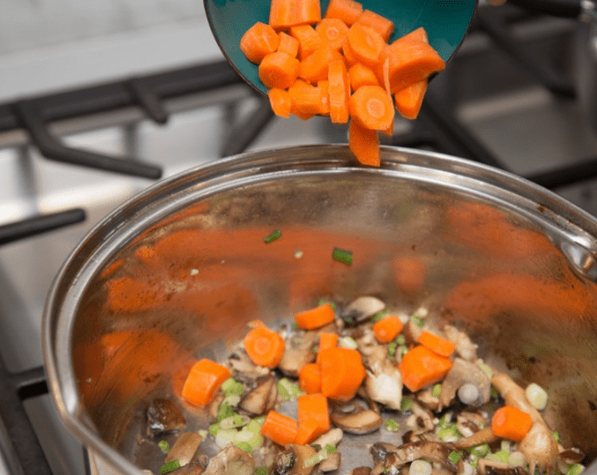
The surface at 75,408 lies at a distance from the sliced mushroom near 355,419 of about 7 in.
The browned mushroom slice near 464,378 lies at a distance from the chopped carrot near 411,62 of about 7 in.
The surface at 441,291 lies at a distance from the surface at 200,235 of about 6 in.
